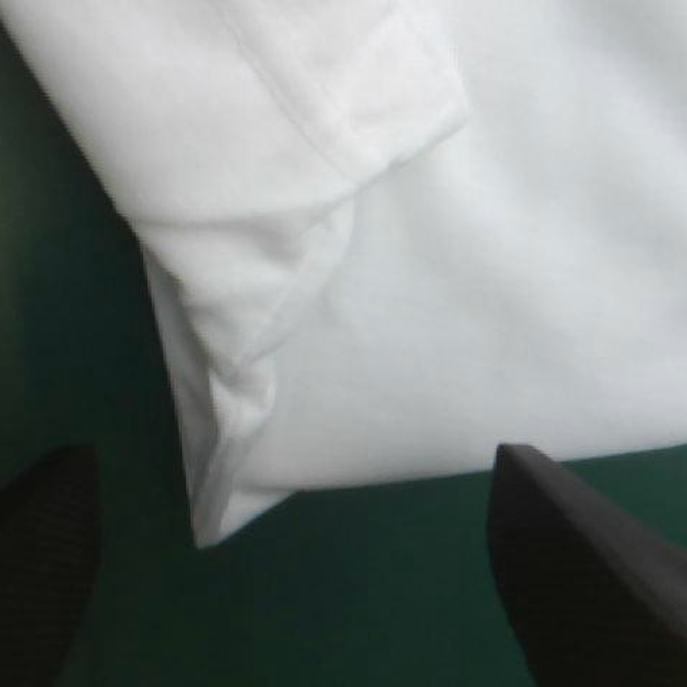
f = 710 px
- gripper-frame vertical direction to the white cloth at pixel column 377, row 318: up
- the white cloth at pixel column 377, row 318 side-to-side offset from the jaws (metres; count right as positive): 0.015
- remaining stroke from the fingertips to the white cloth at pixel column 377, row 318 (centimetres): 2.6
